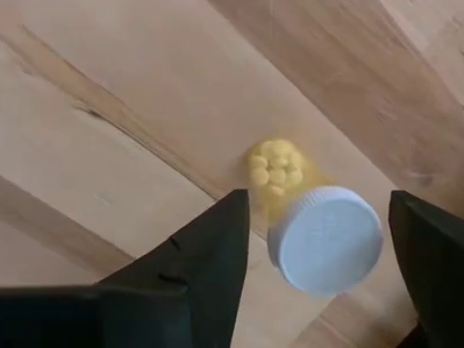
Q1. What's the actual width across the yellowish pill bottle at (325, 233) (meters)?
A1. approx. 0.024 meters

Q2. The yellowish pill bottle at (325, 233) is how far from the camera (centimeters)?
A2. approx. 8.8 centimeters

